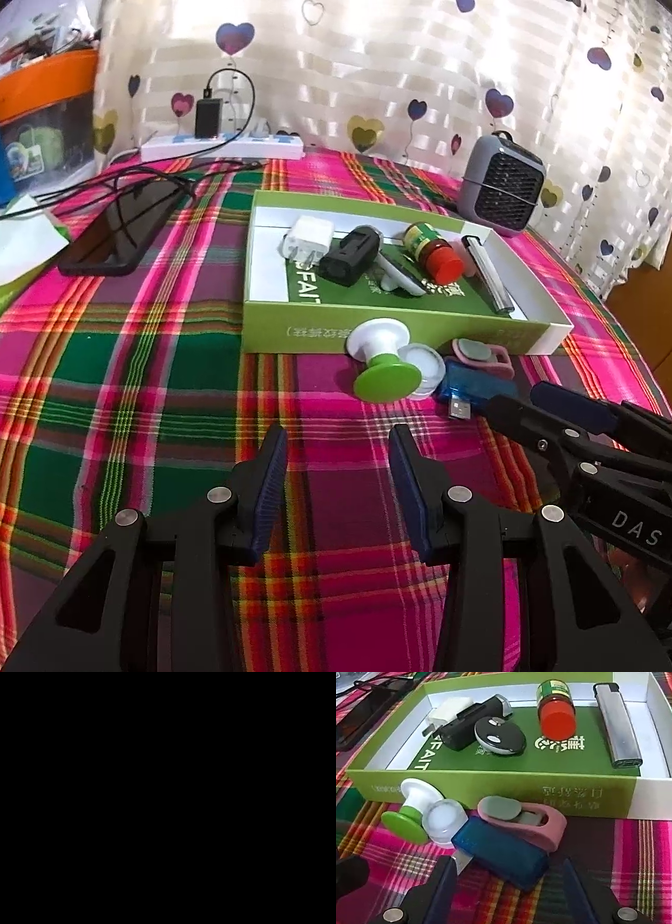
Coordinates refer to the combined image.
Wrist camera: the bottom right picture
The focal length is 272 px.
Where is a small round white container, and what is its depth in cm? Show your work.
Pixel: (446, 822)
Opposite edges: (429, 837), (458, 802)
Apparent size = √((458 − 429)² + (837 − 802)²) = 45 px
Actual size ≈ 2.7 cm
Distance = focal length × actual size ÷ apparent size = 272 × 2.7 ÷ 45 = 16.3 cm
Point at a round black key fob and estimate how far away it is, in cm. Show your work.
Pixel: (499, 736)
Opposite edges: (474, 730), (526, 743)
Apparent size = √((526 − 474)² + (743 − 730)²) = 54 px
Actual size ≈ 4.0 cm
Distance = focal length × actual size ÷ apparent size = 272 × 4.0 ÷ 54 = 20.1 cm
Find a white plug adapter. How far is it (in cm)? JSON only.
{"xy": [449, 711], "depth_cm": 24.1}
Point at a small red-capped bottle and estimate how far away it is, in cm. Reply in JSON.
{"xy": [555, 710], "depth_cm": 19.2}
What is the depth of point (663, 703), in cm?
17.7
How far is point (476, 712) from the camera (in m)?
0.23
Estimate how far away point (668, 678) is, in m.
0.26
